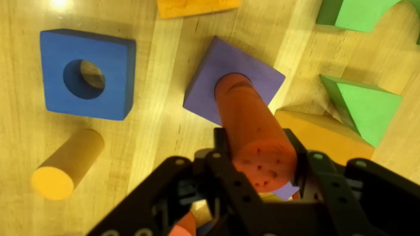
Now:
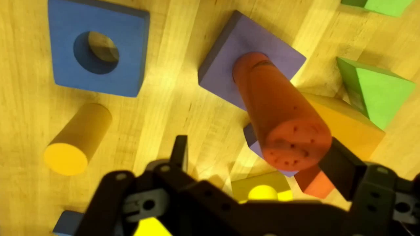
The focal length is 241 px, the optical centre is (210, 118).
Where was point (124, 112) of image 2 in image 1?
[115, 137]
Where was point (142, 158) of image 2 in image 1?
[134, 184]
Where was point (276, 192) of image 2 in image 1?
hidden
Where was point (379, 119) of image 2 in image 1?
[370, 135]
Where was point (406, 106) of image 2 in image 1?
[401, 121]
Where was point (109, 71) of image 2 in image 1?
[97, 96]
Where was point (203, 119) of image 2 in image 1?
[193, 141]
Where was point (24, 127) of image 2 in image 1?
[21, 154]
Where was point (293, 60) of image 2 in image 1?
[273, 79]
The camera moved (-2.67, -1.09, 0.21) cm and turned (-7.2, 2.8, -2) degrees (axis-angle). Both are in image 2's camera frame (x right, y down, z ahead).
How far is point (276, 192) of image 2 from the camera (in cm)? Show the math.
In image 1: hidden, so can't triangulate
Depth by eye ≈ 31.8 cm
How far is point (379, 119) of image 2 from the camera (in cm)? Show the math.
In image 1: (370, 135)
Lens distortion: small
With the camera's turn undone = (370, 135) rotated by (7.2, -2.8, 2) degrees = (353, 110)
Parallax in x = 353 - 379 = -26 px
Pixels from centre = 353 - 210 = 143 px
Depth = (focal length × move right - pixels from centre × move ahead) / parallax = (241 × (-2.67) - 143 × 0.21) / (-26) = (-643.47 - 30.03) / (-26) = -673.5 / (-26) = 25.9 cm
